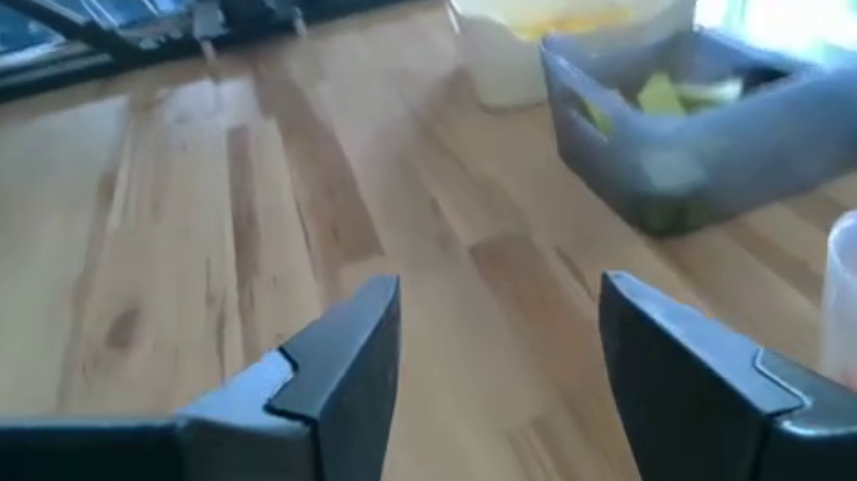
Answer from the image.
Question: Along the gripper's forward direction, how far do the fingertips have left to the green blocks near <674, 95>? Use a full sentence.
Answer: The green blocks near <674, 95> lies ahead of the gripper tips, along the gripper axis, by 29.4 cm.

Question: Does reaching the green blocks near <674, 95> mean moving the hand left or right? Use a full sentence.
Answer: Horizontally, the green blocks near <674, 95> is offset from the gripper to the right.

